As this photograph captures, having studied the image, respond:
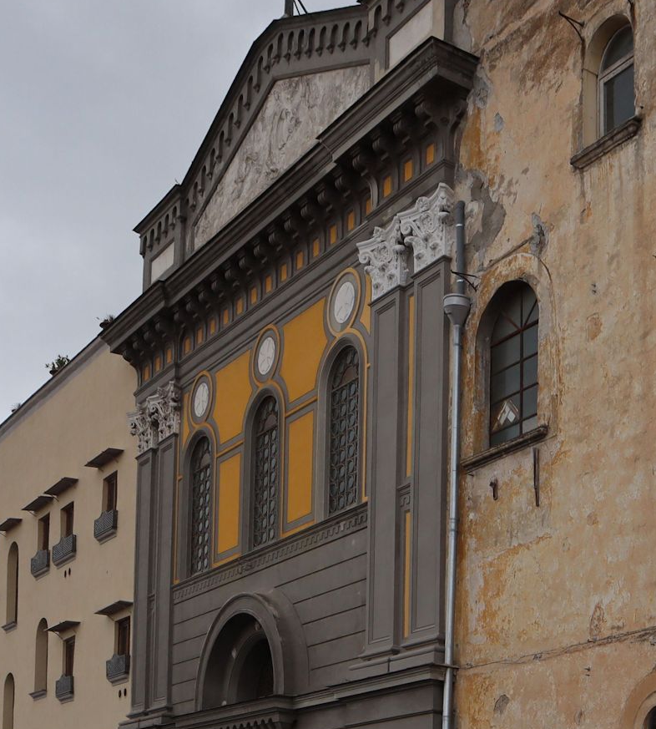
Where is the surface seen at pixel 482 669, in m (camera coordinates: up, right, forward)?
(-3.74, 1.90, 20.85)

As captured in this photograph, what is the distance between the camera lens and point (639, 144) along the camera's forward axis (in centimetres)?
1947

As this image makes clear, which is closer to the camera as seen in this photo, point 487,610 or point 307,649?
point 487,610

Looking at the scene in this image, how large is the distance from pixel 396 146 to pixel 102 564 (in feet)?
46.4

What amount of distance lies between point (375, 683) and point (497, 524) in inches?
119

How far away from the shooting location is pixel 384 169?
24.5 m

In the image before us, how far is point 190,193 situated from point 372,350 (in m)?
8.97

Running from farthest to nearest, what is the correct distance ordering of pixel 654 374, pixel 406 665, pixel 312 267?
pixel 312 267 → pixel 406 665 → pixel 654 374

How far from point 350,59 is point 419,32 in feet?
7.19

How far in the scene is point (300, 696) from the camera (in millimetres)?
24823

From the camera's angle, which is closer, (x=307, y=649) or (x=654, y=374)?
(x=654, y=374)

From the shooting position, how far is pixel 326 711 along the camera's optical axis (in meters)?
24.0

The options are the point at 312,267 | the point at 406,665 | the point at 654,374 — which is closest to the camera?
the point at 654,374

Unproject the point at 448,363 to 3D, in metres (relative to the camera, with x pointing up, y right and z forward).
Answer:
(0.01, 1.60, 22.55)

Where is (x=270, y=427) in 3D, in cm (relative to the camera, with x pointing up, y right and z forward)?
(-104, -93, 2774)

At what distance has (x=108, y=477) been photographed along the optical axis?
116ft

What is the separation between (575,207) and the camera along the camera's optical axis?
2049cm

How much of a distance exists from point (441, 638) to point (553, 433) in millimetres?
3243

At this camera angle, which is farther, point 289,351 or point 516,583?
point 289,351

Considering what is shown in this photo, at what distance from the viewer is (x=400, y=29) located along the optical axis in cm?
2491

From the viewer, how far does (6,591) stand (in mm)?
42142

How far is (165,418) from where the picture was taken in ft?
104

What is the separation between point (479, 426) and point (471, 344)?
1111 mm
